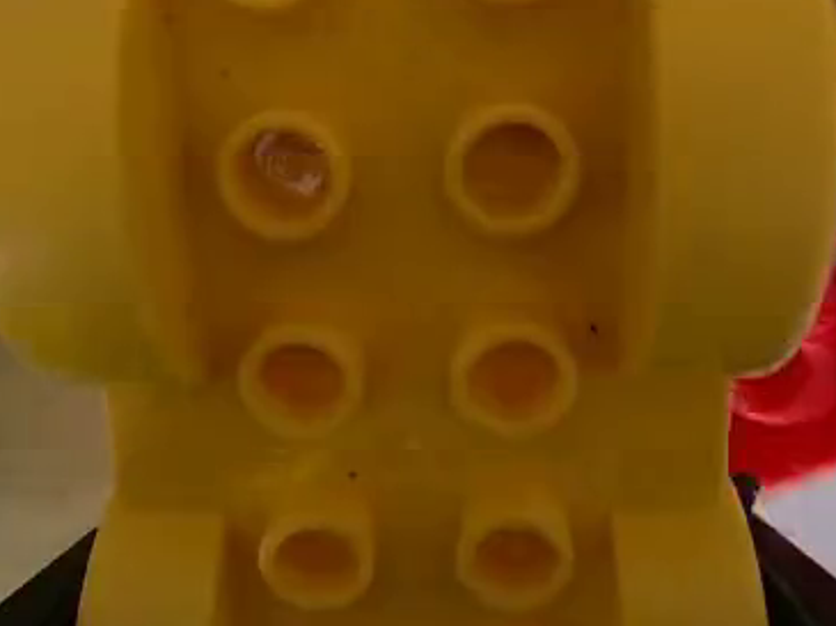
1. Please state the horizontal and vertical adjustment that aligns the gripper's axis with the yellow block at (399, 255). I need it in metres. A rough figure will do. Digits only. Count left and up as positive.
[0.00, 0.04]
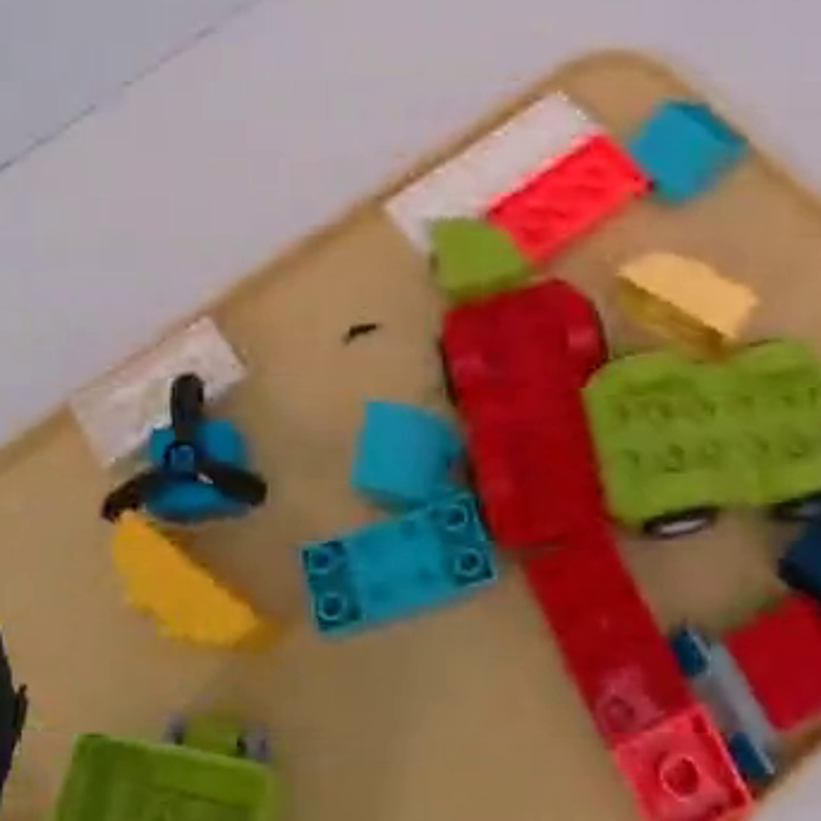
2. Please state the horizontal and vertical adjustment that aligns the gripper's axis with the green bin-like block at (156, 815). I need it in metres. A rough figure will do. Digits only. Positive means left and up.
[0.10, -0.20]
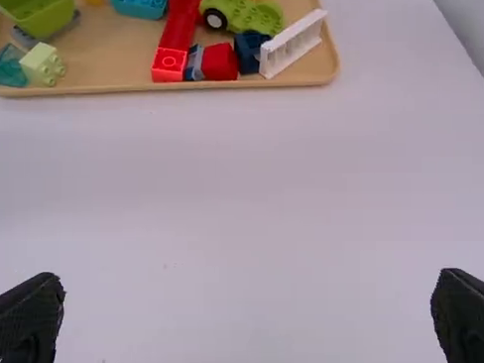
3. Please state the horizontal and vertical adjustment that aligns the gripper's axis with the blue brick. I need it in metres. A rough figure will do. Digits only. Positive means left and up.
[0.13, 0.03]
